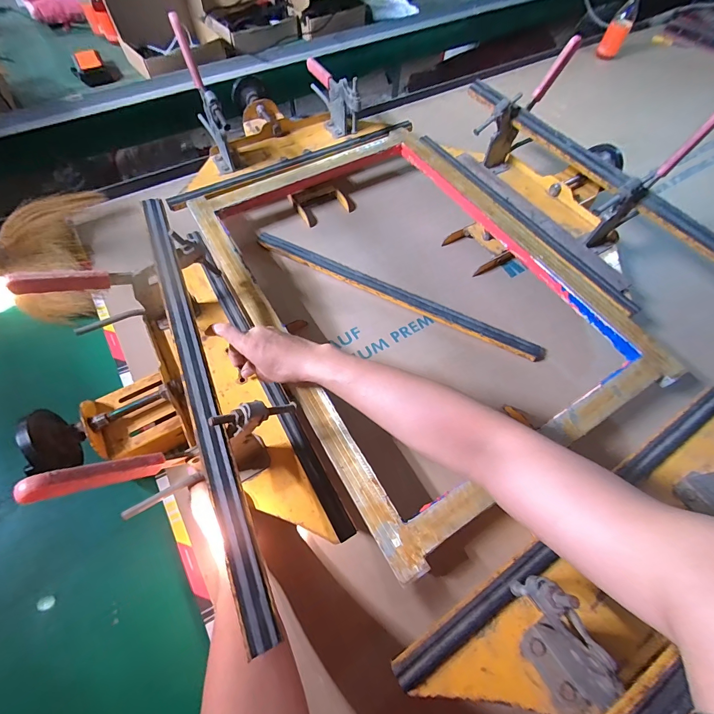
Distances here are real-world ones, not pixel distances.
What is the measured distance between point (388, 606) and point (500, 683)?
139mm

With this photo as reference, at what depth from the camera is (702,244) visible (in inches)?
21.10

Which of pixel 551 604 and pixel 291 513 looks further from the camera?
pixel 291 513

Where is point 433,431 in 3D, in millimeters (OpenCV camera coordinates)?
(82, 80, 371)

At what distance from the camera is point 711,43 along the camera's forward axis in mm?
1084

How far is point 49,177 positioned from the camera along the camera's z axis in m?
1.87

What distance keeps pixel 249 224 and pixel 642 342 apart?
2.543ft

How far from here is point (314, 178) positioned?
736 millimetres

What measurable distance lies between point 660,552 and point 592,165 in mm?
648

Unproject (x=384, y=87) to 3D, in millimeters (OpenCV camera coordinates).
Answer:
(124, -1233, 1577)

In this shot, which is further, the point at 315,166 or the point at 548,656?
the point at 315,166

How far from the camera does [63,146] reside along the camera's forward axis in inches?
70.66

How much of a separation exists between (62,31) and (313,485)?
6.413ft

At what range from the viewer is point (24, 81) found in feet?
3.74

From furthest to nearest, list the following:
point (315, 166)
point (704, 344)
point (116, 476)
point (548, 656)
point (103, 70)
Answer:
point (103, 70) > point (704, 344) > point (315, 166) > point (548, 656) > point (116, 476)

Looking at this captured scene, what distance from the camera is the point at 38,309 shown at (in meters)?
0.66

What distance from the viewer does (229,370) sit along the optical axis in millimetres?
535

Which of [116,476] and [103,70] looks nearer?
[116,476]

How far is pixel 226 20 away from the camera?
122.0 centimetres

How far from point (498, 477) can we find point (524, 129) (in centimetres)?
68.4

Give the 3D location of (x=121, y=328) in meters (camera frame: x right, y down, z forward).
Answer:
(-0.433, -0.052, 0.635)

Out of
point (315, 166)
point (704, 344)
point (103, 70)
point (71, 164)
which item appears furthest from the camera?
point (71, 164)

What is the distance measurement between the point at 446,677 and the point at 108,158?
2564 mm
